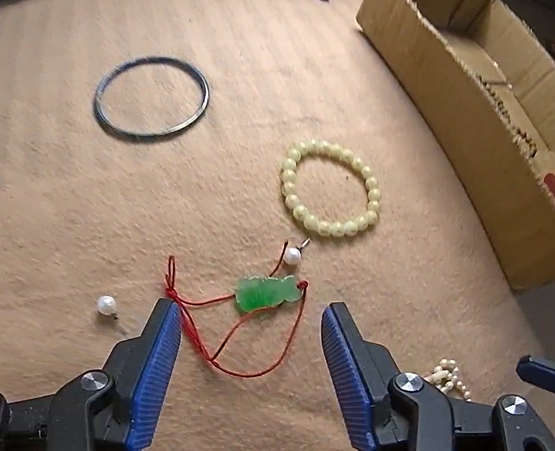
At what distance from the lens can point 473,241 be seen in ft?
0.721

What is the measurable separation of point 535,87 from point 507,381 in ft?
0.907

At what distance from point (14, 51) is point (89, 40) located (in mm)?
61

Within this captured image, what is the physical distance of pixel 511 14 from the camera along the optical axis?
0.281 meters

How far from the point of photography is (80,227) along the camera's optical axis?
167 mm

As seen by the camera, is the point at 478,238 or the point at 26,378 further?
the point at 478,238

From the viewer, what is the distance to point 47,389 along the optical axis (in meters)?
0.132

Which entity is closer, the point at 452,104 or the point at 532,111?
the point at 452,104

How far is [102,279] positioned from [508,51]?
1.336 feet

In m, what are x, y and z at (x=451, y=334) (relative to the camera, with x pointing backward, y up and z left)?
(-0.190, -0.062, -0.100)

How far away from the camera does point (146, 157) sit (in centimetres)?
19.2

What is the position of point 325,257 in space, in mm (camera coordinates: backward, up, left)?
(-190, -16, -25)

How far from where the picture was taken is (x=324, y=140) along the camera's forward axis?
0.224m

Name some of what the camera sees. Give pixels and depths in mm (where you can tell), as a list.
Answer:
- cream bead bracelet (330,188)
- red cord (247,375)
- green pendant (266,293): 172 mm
- dark thin bangle (151,99)

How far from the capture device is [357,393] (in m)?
0.079

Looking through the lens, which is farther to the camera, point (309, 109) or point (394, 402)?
point (309, 109)

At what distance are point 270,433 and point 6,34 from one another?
0.327 m

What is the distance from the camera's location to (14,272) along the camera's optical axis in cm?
14.9
